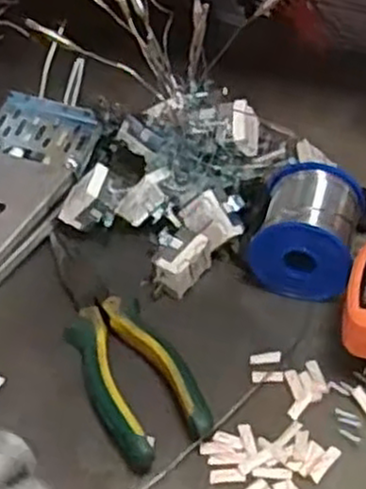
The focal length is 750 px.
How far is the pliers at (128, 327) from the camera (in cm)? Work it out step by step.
Edges: (52, 232), (145, 473)
Physical span parallel to the image plane ≈ 15.7 cm
Apparent span = sqrt((145 - 52)^2 + (473 - 232)^2) = 258 px
Distance = focal length * physical span / apparent span = 750 * 15.7 / 258 = 45.6 cm
